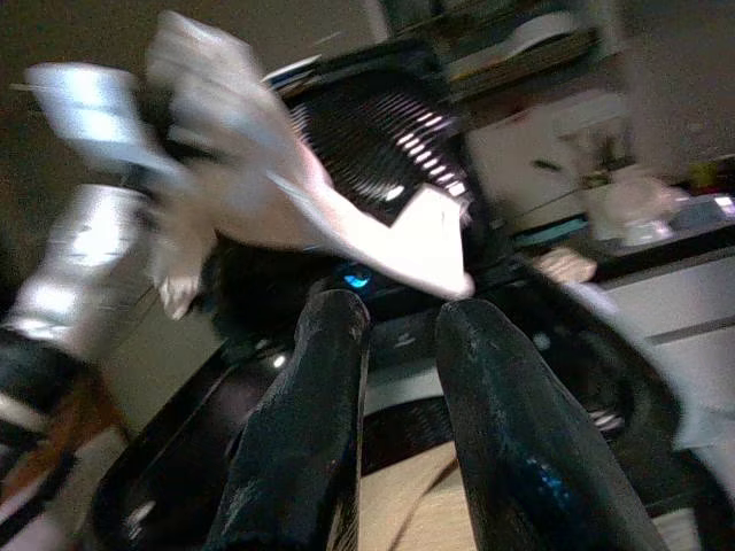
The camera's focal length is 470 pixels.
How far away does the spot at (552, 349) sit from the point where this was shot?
about 43.9 centimetres
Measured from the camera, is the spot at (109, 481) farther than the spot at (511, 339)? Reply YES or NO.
YES
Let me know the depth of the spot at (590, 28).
about 98.5 centimetres
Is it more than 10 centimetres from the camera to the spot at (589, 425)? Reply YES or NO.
NO
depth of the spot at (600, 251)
about 84.1 centimetres
